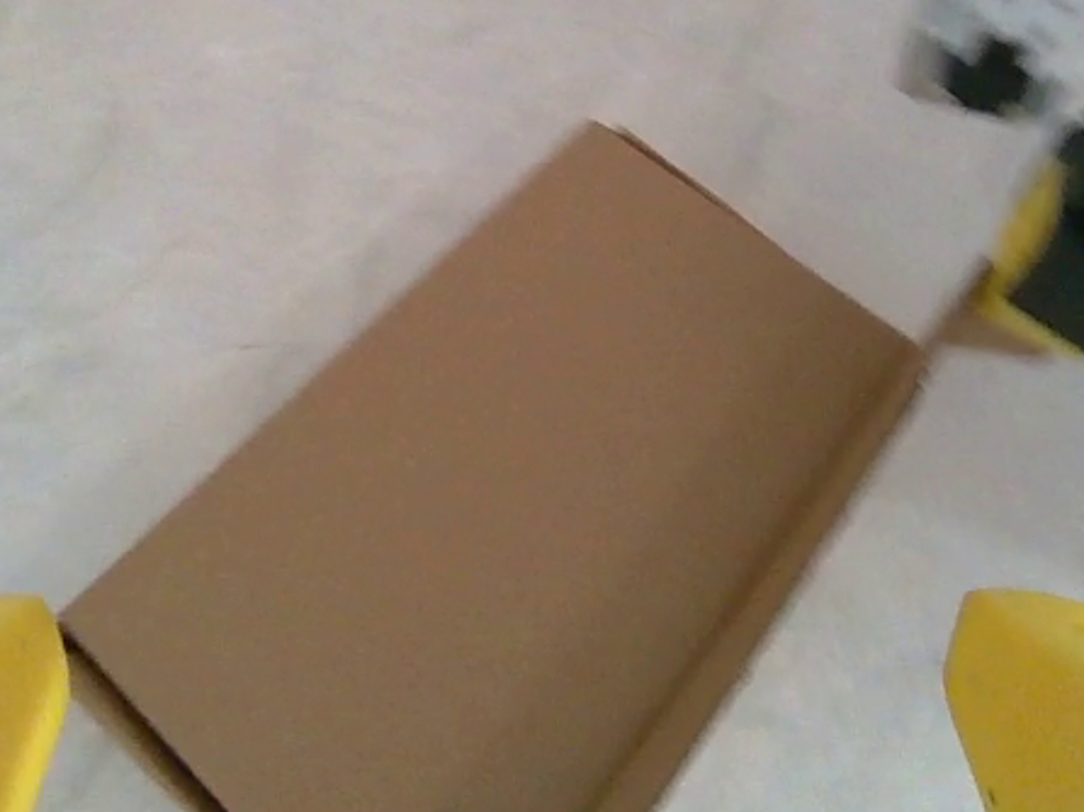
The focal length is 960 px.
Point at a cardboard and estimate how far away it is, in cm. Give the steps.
Pixel: (448, 621)
Edges: (348, 349), (702, 727)
Size in the image = sqrt((702 - 348)**2 + (727 - 349)**2) = 518 px
Actual size ~ 16.6 cm
Distance from the camera = focal length * actual size / size in the image = 960 * 16.6 / 518 = 30.8 cm
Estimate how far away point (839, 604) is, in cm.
37.5
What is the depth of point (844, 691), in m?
0.361
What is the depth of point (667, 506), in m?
0.320
